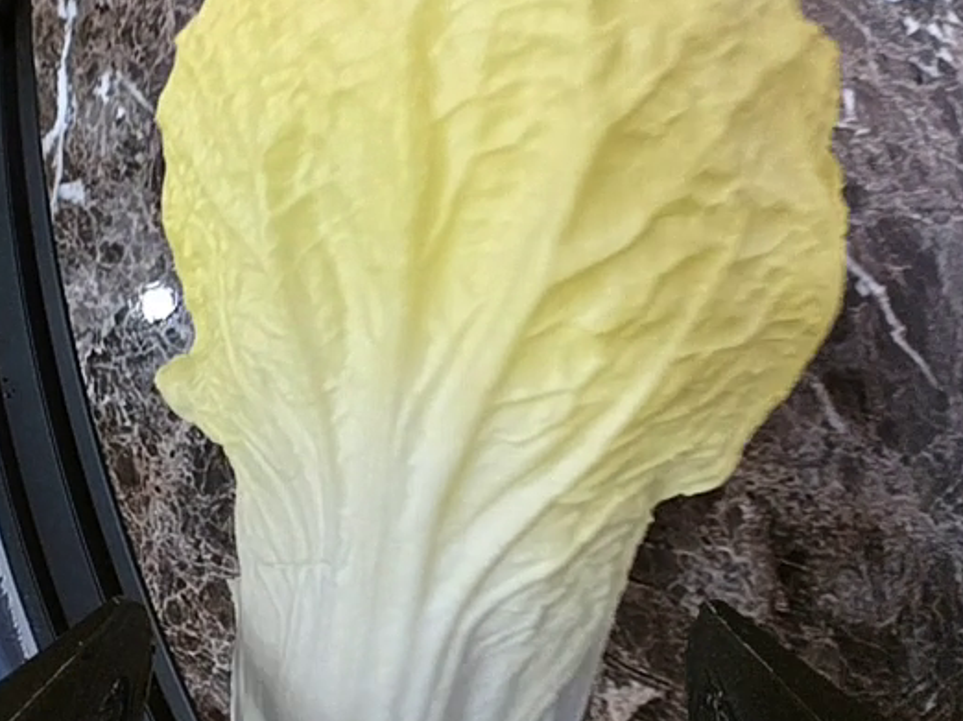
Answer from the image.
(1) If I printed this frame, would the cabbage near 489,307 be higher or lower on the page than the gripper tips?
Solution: Higher.
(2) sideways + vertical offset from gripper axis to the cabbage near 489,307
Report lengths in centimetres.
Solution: Right by 0.8cm and up by 5.8cm.
